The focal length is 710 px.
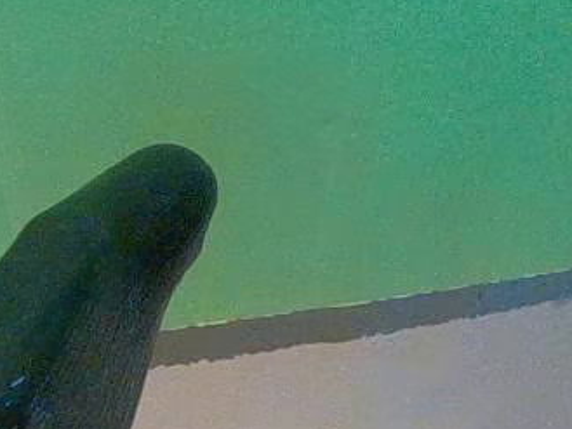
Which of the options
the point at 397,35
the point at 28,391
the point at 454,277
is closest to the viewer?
the point at 28,391

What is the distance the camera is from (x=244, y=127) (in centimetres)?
18.2

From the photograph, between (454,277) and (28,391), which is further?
(454,277)

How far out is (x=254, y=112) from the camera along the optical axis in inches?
7.06

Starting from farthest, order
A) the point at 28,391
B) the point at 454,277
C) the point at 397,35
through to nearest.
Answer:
the point at 454,277 > the point at 397,35 > the point at 28,391

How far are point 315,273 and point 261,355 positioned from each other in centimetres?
5.7

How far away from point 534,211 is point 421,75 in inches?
3.33

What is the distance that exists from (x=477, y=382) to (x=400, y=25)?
0.810 feet

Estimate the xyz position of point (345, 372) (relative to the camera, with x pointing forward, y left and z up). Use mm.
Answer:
(318, -27, -69)

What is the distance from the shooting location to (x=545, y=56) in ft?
0.624

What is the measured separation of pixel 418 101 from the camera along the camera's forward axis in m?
0.192

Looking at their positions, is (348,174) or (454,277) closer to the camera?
(348,174)

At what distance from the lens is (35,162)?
6.81 inches

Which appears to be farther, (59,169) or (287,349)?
(287,349)

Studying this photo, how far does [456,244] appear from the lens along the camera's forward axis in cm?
24.7

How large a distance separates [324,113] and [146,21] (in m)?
0.055

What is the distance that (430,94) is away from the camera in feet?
0.629

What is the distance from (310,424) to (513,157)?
18.1cm

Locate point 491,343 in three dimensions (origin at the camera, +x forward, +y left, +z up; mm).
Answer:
(338, -98, -61)

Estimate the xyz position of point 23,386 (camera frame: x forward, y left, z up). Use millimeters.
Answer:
(65, 22, -15)

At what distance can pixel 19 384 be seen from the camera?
2.55 inches

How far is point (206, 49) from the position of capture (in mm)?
162

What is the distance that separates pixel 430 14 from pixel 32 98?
0.313 ft
